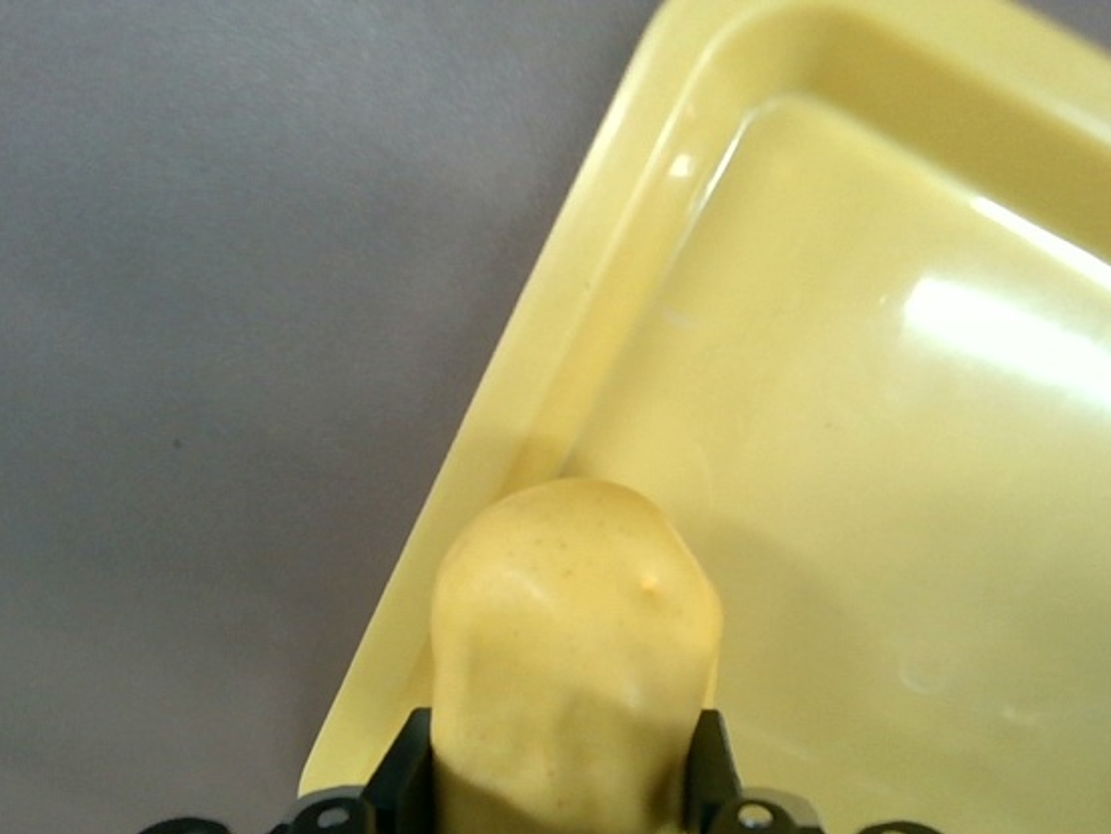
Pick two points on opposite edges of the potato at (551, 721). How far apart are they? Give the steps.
Actual size ≈ 4.8 cm
Edges: (432, 721), (696, 721)
Size in pixels = 696 - 432 = 264 px
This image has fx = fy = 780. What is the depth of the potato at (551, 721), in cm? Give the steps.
Depth = focal length × actual size / size in pixels = 780 × 4.8 / 264 = 14.2 cm
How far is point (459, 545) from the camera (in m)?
0.15
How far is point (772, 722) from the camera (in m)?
0.22
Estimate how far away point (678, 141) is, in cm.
17.9
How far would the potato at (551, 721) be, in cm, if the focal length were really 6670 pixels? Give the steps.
Depth = focal length × actual size / size in pixels = 6670 × 4.8 / 264 = 121.3 cm
